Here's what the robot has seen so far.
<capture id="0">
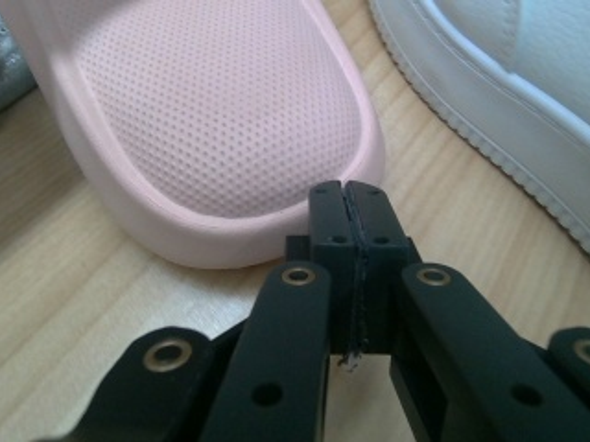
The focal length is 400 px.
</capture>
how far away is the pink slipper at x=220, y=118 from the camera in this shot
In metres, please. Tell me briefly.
Depth: 0.107 meters.

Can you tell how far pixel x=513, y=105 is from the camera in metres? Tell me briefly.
0.120 meters.

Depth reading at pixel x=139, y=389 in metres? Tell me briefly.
Looks like 0.053 meters.

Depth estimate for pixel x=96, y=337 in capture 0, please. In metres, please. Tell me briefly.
Roughly 0.114 meters from the viewpoint.

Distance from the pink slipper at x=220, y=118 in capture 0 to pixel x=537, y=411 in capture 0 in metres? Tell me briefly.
Roughly 0.093 meters in a straight line.

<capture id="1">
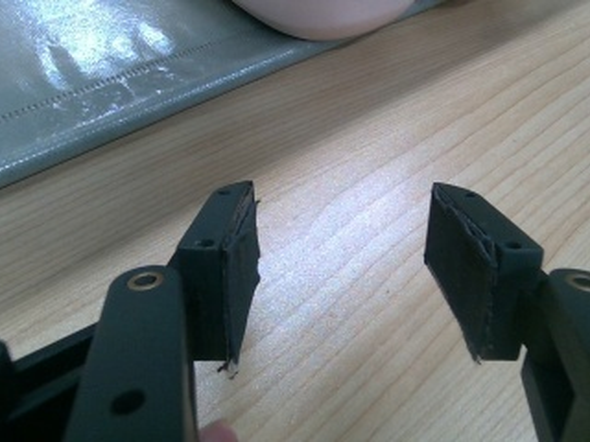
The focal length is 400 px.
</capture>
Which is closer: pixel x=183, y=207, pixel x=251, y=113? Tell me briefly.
Looks like pixel x=183, y=207.

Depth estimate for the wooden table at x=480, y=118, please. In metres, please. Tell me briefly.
It's 0.195 meters away.

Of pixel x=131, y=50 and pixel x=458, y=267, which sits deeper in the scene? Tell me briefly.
My answer is pixel x=131, y=50.

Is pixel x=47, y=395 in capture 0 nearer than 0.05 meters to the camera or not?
No.

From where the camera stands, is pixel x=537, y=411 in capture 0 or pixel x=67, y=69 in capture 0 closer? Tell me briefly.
Pixel x=537, y=411 in capture 0 is nearer.

